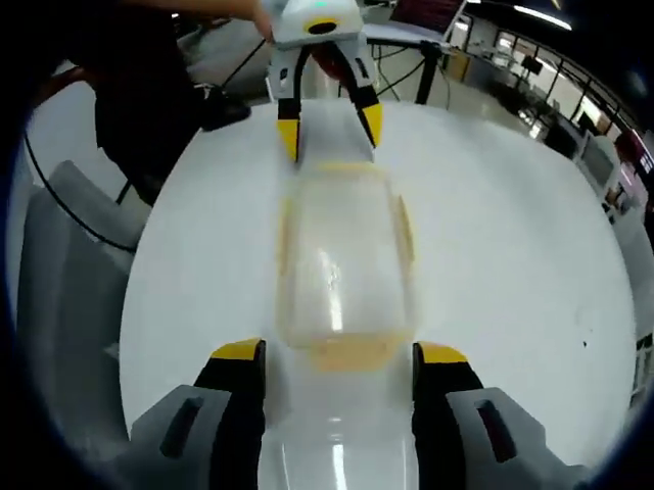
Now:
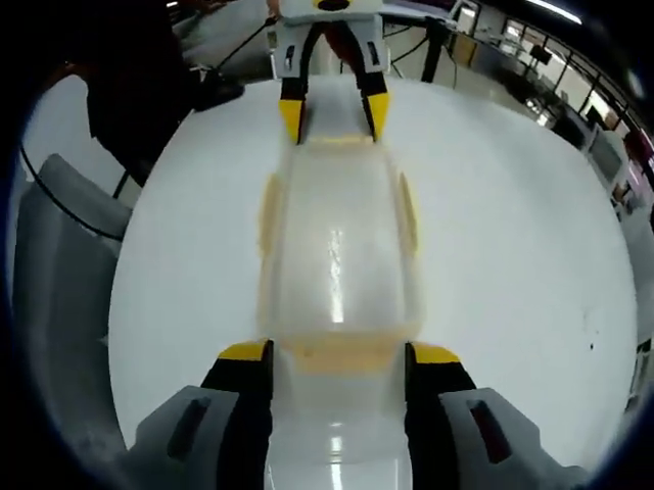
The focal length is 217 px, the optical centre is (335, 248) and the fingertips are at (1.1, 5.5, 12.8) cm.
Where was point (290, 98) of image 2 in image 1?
[287, 118]
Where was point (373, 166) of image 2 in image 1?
[371, 184]
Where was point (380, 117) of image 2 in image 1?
[376, 132]
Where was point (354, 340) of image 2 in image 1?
[357, 340]
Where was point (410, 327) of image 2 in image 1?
[410, 328]
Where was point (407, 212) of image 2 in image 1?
[404, 228]
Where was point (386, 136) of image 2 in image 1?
[382, 154]
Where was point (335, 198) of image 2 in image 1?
[337, 215]
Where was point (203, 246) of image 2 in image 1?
[216, 259]
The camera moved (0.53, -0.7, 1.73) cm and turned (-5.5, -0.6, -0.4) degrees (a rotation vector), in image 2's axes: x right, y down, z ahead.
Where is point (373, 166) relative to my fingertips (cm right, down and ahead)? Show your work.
In image 1: (371, 184)
Lens distortion: small
Without the rotation = (371, 184) rotated by (5.5, 0.6, 0.4) degrees = (375, 161)
Disparity in y = 161 - 166 = -5 px, too small to triangulate
Depth: about 19.0 cm
Right of the camera: about 3.6 cm
Down from the camera: about -7.6 cm
From the fingertips = (right, down, depth) - fingertips = (3.6, -7.6, 19.0) - (1.1, 5.5, 12.8) = (2.5, -13.1, 6.2) cm
Between the fingers? no
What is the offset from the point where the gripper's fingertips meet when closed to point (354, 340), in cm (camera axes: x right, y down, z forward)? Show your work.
In image 1: (357, 340)
Lens distortion: too large to triangulate
Depth: about 13.1 cm
Right of the camera: about 1.2 cm
Down from the camera: about 5.9 cm
From the fingertips = (right, down, depth) - fingertips = (1.2, 5.9, 13.1) - (1.1, 5.5, 12.8) = (0.1, 0.4, 0.3) cm
Between the fingers? yes
